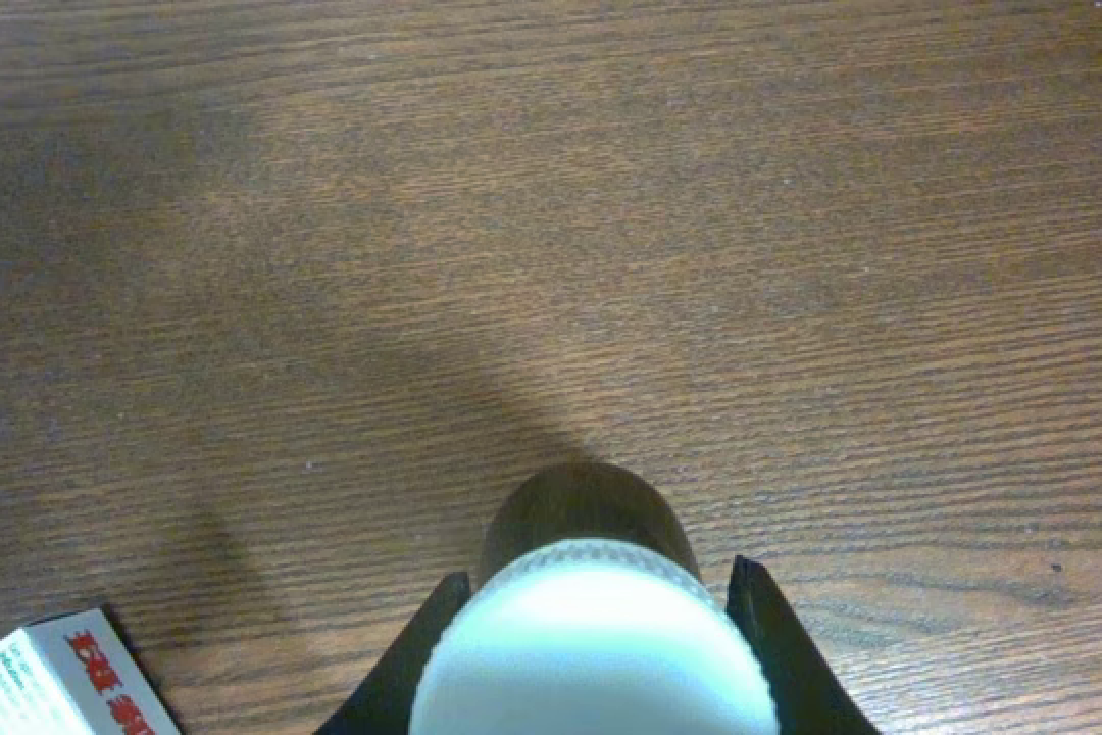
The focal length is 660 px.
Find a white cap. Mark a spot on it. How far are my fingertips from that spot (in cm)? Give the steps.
Where the fingertips would meet: at (560, 608), depth ≈ 9.5 cm
White cap: at (592, 646), depth ≈ 5.8 cm
Ahead = object depth − fingertip depth = 5.8 − 9.5 = -3.7 cm
Right of the fingertips ≈ 0.3 cm
Down from the fingertips ≈ -1.0 cm
Straight-line distance = √(ahead² + right² + down²) = √((-3.7)² + 0.3² + (-1.0)²) = 3.8 cm
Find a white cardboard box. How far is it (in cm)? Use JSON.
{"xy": [58, 682], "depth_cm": 12.4}
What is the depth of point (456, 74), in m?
0.187
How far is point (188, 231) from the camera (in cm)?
17.1
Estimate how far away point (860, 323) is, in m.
0.180
